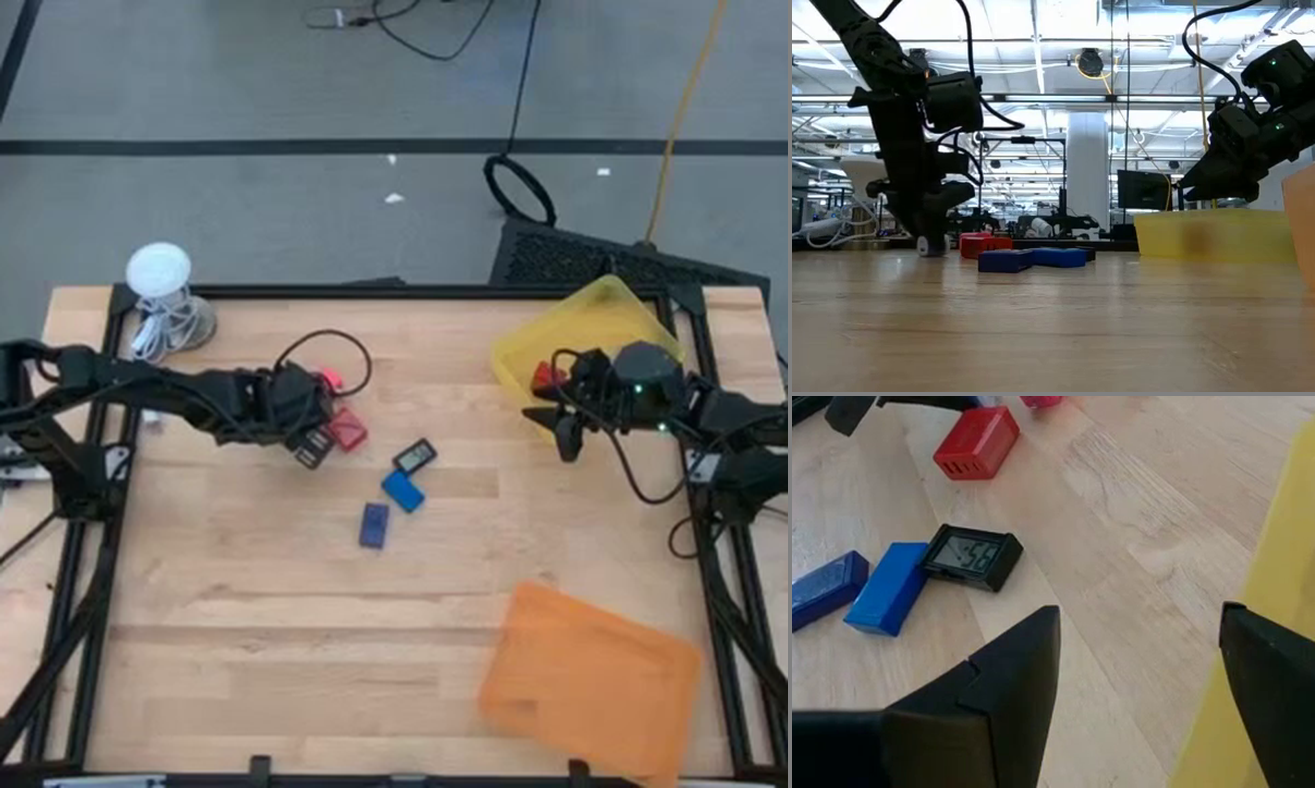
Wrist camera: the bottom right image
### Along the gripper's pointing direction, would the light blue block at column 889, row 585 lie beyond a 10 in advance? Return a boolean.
False

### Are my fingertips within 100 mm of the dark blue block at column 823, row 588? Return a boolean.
False

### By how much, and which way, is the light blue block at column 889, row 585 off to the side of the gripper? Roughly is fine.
14 cm left

